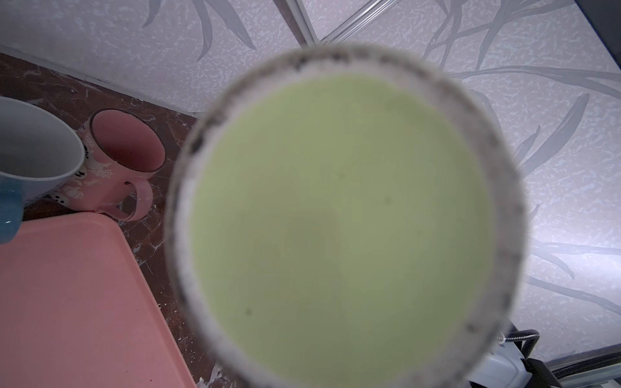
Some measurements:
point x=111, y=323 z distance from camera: 271 mm.
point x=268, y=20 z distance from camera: 525 mm.
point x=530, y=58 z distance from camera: 545 mm.
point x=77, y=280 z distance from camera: 263 mm.
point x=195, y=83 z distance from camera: 571 mm.
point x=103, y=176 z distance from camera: 258 mm.
